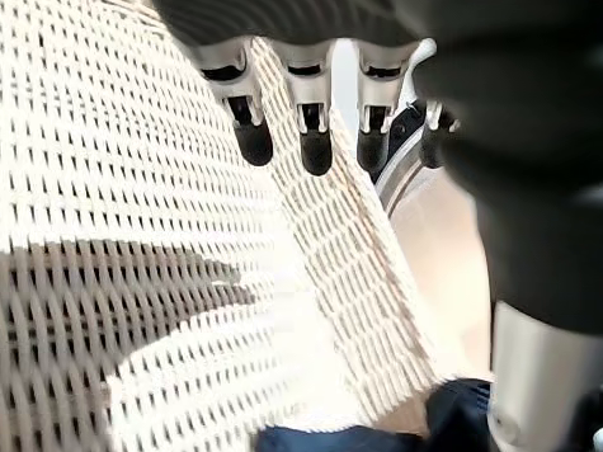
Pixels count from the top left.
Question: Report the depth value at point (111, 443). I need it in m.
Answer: Around 0.130 meters.

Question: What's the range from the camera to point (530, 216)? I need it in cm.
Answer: Around 5.2 centimeters.

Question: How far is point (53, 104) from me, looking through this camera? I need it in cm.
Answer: Around 19.3 centimeters.

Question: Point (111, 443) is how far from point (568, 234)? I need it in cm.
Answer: Around 14.6 centimeters.

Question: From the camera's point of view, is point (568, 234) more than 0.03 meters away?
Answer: Yes.

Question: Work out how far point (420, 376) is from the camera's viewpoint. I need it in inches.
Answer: Around 8.9 inches.

